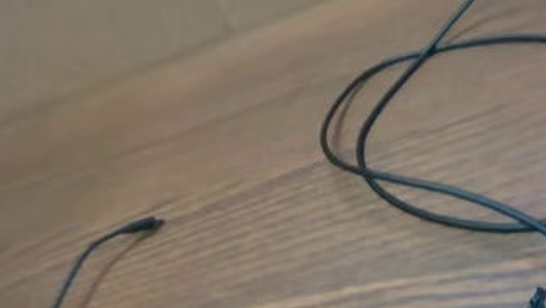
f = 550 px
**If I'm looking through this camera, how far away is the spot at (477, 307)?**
0.280 meters

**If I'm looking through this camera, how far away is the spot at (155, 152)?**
0.516 meters

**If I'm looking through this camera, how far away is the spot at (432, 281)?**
0.300 meters

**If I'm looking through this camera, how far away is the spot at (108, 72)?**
0.680 meters

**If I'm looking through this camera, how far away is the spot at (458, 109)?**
0.389 meters

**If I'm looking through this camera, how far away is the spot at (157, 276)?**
0.392 meters

